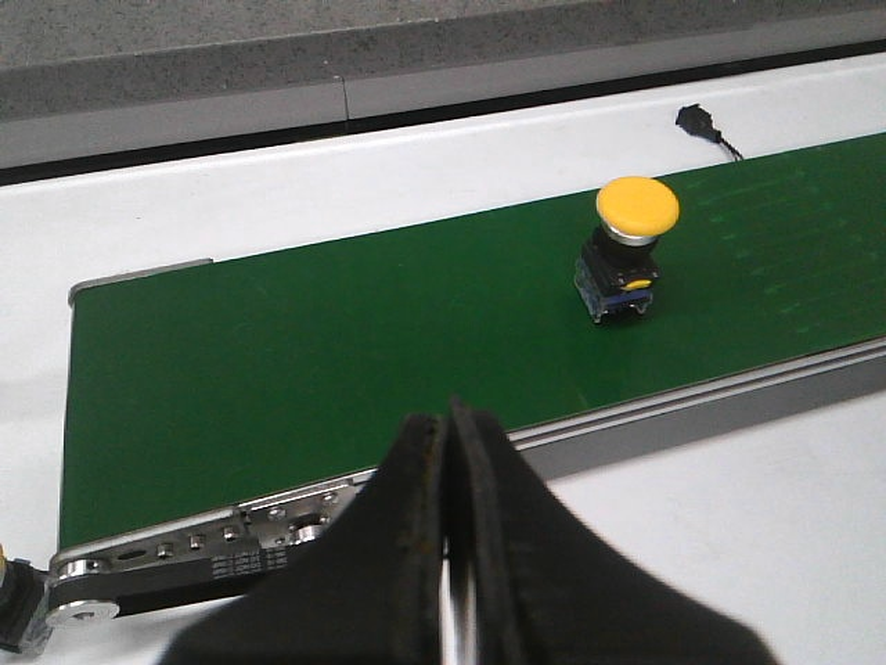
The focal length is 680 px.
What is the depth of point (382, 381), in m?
0.344
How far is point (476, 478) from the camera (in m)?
0.087
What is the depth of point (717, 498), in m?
0.381
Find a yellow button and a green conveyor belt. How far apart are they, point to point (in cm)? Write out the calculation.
Yellow button: pixel (638, 207), depth ≈ 31.1 cm
Green conveyor belt: pixel (238, 380), depth ≈ 34.4 cm
Offset in the image plane ≈ 21.0 cm
Depth offset = 34.4 - 31.1 = 3.3 cm
Total distance = √(offset in the image plane² + depth offset²) = √(21.0² + 3.3²) = 21.3 cm
